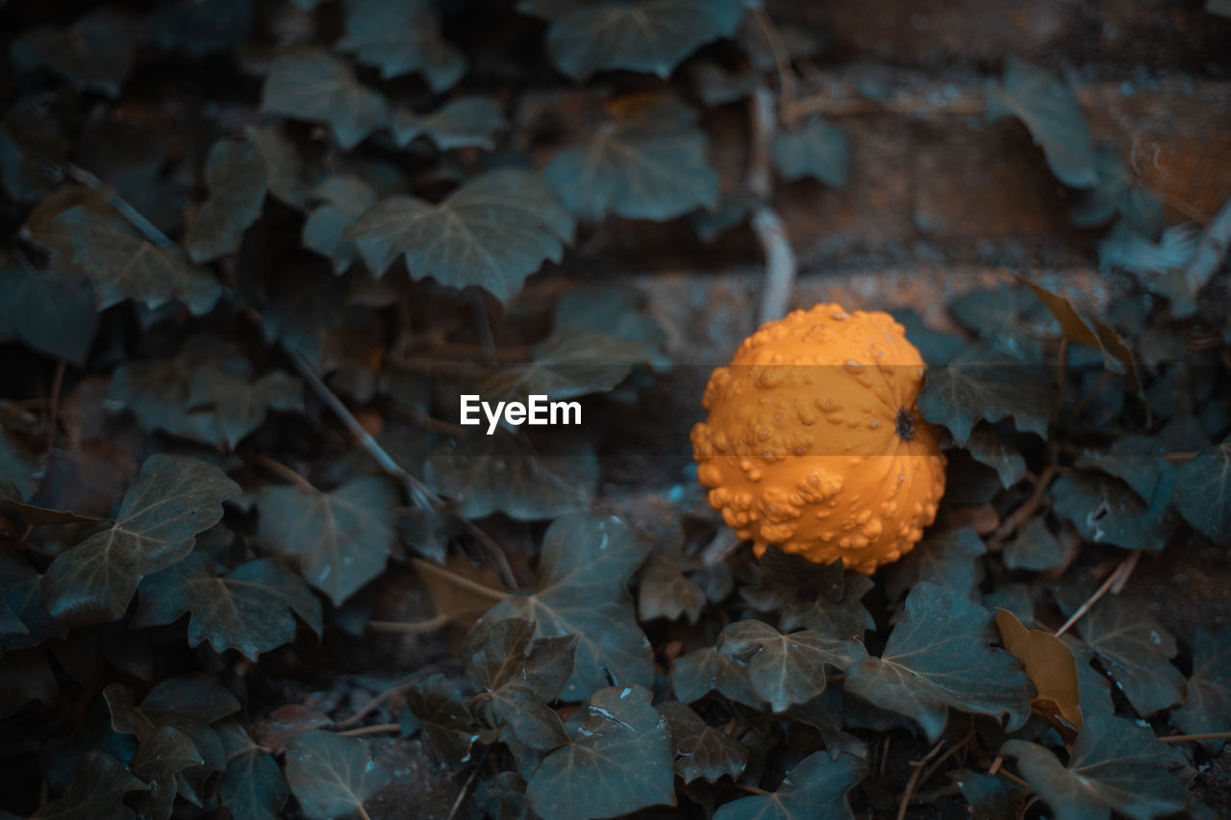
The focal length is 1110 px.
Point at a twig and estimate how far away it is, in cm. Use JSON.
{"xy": [768, 214], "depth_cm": 49.3}
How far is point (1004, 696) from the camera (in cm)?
33.9
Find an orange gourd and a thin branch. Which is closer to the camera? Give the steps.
Orange gourd: at (821, 439), depth ≈ 36.9 cm
Thin branch: at (460, 580), depth ≈ 42.2 cm
Compare the depths: 36.9 < 42.2
Closer: orange gourd
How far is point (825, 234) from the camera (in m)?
0.502
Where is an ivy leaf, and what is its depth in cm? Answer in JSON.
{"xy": [468, 232], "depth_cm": 42.2}
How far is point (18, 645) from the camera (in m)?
0.360
